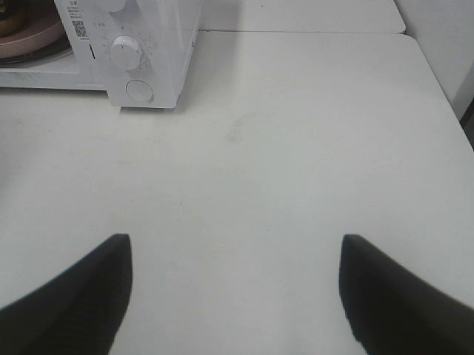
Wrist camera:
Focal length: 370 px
- Do you know how wide the round button located at 138,90 is, in m? No need to be exact.
- around 0.03 metres
